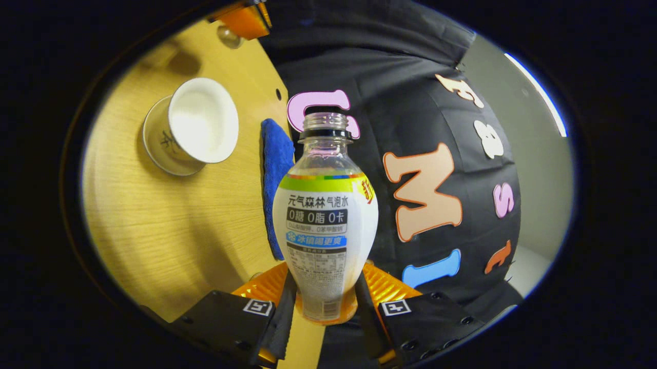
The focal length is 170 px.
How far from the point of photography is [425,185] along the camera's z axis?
568 mm

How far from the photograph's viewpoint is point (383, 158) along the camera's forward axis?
1.954ft

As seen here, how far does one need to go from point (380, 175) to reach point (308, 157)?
0.546 m

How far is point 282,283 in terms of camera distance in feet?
0.308

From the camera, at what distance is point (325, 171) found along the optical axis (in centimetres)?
8.1

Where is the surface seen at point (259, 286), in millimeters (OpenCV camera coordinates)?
(-47, 77, 87)

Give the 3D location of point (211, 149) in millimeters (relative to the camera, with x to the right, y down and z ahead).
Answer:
(-103, -38, 115)

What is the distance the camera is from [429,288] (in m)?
0.487

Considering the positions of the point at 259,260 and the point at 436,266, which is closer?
the point at 259,260

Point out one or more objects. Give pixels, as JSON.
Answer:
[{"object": "uncapped water bottle", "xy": [326, 220]}, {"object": "teacup", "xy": [190, 125]}]

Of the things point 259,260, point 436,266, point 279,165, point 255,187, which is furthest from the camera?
point 436,266

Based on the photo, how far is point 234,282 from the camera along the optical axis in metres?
0.145

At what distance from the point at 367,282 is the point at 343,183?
85 mm

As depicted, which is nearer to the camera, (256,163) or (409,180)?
(256,163)

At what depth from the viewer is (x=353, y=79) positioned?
0.666m

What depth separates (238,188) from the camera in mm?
225

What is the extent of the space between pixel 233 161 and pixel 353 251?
0.774 feet

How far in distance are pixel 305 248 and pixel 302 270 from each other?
22mm
